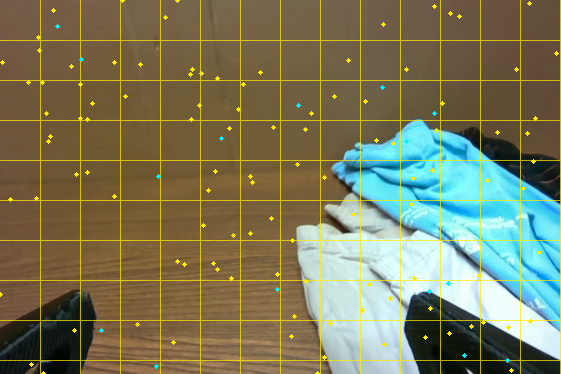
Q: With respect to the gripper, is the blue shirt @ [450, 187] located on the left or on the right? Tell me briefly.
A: Hmm, right.
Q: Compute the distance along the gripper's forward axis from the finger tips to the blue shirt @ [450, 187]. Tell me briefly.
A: 10.9 inches ahead.
